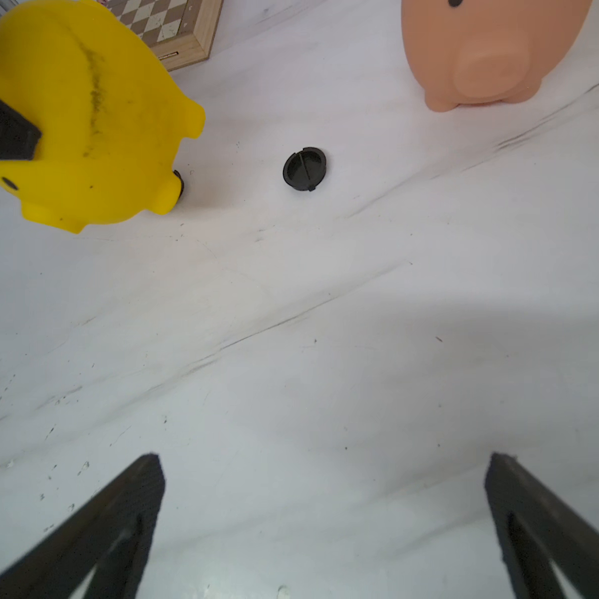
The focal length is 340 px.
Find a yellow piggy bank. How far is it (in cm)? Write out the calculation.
Pixel: (86, 119)
Edge pixels: (4, 187), (153, 53)
Size in the image = sqrt((153 - 4)**2 + (187 - 53)**2) = 200 px
True size ~ 10.3 cm
Distance = focal length * true size / size in the image = 340 * 10.3 / 200 = 17.5 cm
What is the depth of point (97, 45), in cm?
16.4
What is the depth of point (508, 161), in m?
0.216
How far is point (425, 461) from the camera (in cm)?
17.2
